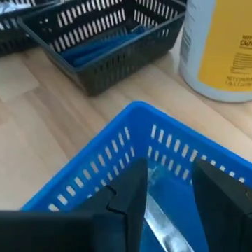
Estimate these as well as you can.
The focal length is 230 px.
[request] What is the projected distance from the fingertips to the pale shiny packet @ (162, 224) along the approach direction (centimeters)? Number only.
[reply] 2.8
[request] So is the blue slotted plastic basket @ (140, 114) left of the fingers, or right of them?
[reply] left
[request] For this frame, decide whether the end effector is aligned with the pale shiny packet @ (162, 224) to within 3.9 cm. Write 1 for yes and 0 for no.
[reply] 0
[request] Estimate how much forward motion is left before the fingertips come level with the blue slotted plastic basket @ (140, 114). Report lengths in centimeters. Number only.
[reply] 6.2
